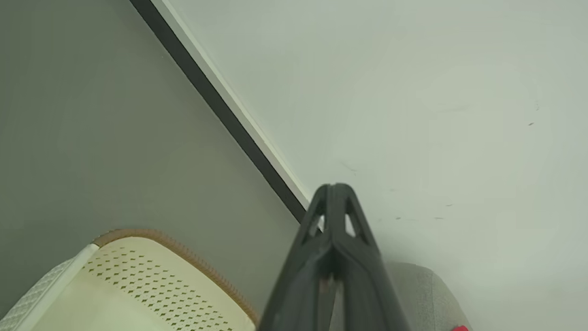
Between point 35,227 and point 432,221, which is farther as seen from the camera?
point 432,221

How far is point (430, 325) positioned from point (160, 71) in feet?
2.397

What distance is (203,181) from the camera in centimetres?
68.7

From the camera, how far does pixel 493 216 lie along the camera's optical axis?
0.726 m

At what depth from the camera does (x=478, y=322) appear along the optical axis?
0.947m

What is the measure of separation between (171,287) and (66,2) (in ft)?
1.563

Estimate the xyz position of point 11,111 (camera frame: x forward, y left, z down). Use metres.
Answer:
(0.451, 0.364, -0.070)

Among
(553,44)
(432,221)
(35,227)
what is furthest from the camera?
(432,221)

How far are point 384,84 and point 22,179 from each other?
57.6cm

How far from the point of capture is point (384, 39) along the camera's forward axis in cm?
57.9

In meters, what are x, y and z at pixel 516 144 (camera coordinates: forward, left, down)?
(0.618, -0.450, -0.045)

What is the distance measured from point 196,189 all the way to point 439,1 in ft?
1.813

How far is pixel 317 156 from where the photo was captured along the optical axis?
75.2 cm

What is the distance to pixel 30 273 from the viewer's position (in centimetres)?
41.5

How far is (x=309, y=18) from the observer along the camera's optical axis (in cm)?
59.2

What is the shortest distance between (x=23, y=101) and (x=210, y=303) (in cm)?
37.2

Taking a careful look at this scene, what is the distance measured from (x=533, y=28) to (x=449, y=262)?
1.952ft

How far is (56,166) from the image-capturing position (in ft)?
1.565

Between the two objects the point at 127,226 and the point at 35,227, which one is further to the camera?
the point at 127,226

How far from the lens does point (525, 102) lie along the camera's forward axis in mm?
572

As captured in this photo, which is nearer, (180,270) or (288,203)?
(180,270)

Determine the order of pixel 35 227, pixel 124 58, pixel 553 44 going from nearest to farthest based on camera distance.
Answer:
pixel 35 227, pixel 553 44, pixel 124 58

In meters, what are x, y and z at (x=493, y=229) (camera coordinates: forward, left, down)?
(0.745, -0.489, 0.157)
